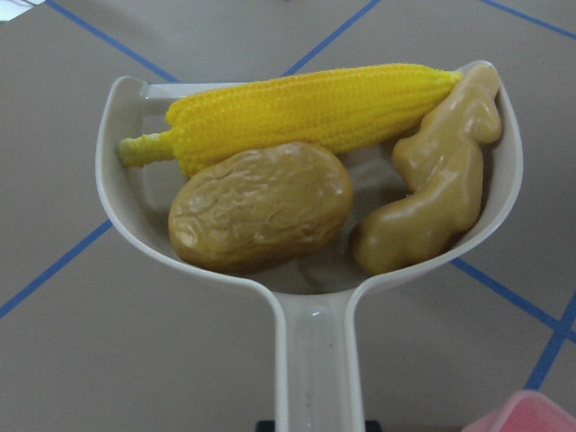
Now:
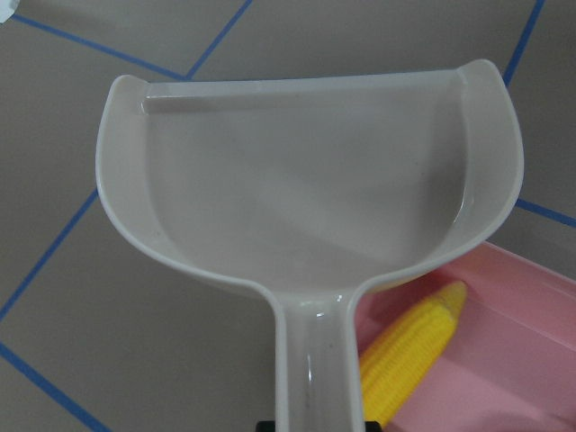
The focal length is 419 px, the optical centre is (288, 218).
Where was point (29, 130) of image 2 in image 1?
[92, 53]
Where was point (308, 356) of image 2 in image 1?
moved
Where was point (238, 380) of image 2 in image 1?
[220, 390]
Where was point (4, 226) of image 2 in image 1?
[32, 139]
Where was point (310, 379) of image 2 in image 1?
moved
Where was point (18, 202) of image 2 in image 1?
[55, 119]
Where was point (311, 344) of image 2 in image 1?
moved
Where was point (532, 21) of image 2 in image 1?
out of view
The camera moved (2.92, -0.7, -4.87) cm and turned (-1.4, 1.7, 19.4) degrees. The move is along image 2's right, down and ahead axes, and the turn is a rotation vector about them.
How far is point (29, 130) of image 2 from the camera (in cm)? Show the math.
Match in image 1: (92, 53)
Lens distortion: small
Without the rotation = (92, 53) rotated by (1.4, -1.7, -19.4) degrees = (28, 117)
Parallax in y = 117 - 130 = -13 px
Pixels from centre = 117 - 218 = -101 px
Depth = (focal length * move down - pixels from centre * move ahead) / parallax = (419 * (-0.7) - (-101) * (-4.87)) / (-13) = (-293.3 - 491.87) / (-13) = -785.17 / (-13) = 60.4 cm
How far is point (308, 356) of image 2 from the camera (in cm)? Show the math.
Match in image 1: it moved, so can't triangulate
Depth by eye ~ 14.5 cm
